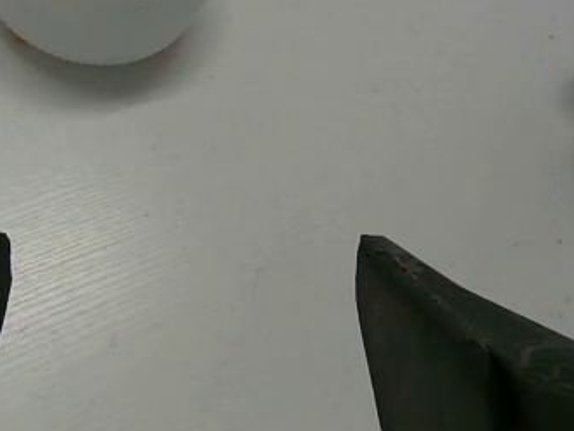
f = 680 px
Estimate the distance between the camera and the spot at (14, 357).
Around 35 cm
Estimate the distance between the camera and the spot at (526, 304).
Around 50 cm
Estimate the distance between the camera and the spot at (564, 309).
Around 51 cm
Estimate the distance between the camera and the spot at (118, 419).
Around 36 cm
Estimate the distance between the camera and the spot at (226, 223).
Around 42 cm
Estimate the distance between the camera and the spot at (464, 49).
Around 56 cm
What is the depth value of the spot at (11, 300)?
Around 35 cm
